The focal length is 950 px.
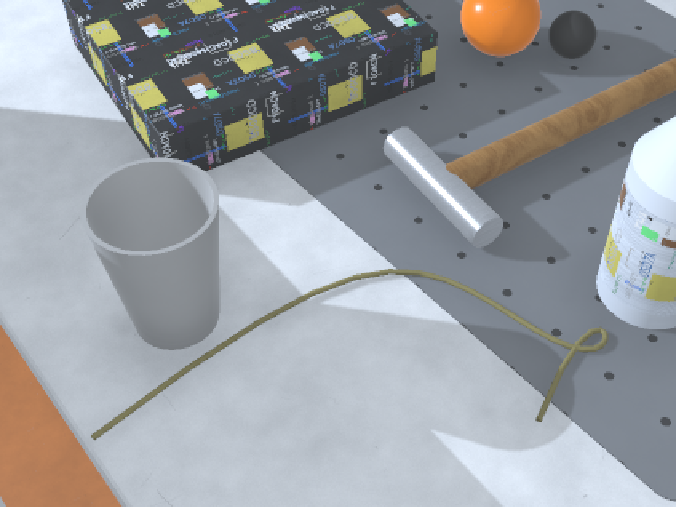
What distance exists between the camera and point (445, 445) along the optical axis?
557 millimetres

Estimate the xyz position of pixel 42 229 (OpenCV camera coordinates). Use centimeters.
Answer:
(-20.6, -1.7, 67.8)

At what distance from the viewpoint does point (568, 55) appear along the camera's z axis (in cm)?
77.8

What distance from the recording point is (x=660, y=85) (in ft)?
2.42

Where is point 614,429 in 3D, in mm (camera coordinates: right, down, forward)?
(165, 105, 560)

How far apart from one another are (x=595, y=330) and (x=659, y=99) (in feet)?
0.83

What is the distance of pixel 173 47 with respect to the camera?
28.76 inches

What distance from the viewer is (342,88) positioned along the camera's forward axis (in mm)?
727

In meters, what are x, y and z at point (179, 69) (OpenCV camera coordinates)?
(-0.117, -0.137, 0.712)

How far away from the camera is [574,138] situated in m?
0.71

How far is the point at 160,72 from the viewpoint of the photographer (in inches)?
27.96

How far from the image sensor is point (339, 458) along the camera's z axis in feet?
1.82

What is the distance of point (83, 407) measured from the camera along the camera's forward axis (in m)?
0.58
